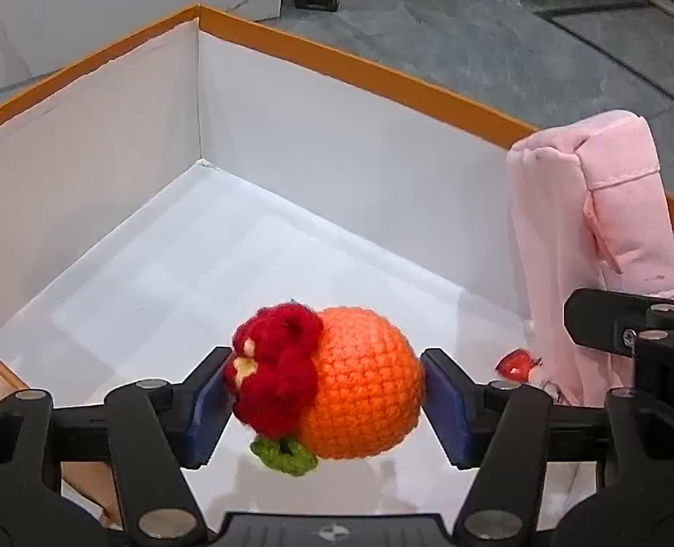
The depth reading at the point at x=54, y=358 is 249mm.
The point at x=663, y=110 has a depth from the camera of 1440mm.
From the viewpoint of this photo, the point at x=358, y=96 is 269mm away.
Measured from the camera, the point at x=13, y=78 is 1095mm away.
